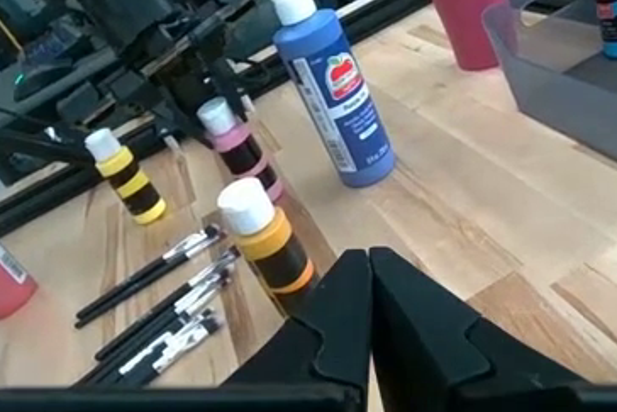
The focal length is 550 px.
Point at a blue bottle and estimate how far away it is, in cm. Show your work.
Location: (309, 38)
Endpoints: (303, 95), (358, 70)
Size in pixels = sqrt((358 - 303)^2 + (95 - 70)^2) = 60 px
Real size: about 4.5 cm
Depth = focal length * real size / size in pixels = 550 * 4.5 / 60 = 41.2 cm
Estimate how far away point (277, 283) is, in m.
0.327
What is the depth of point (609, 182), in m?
0.343
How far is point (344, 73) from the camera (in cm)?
40.2
